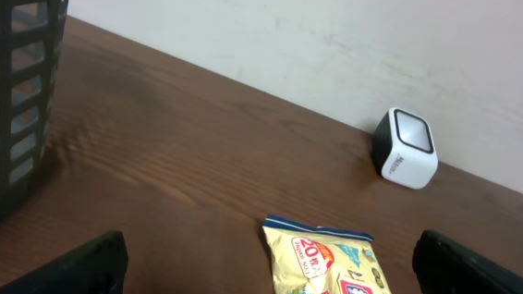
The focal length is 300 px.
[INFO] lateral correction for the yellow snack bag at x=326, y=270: Right
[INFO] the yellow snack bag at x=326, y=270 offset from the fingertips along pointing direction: 0.113m
